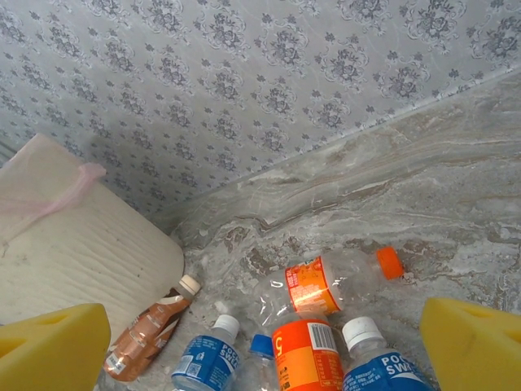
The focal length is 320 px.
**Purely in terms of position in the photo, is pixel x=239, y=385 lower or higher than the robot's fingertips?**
lower

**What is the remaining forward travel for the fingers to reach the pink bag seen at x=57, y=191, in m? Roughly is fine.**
0.31 m

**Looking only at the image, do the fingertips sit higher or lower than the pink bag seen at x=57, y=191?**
lower

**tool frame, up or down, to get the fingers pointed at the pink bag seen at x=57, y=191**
down

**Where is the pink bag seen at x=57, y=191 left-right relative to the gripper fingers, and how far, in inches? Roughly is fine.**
left 11 in

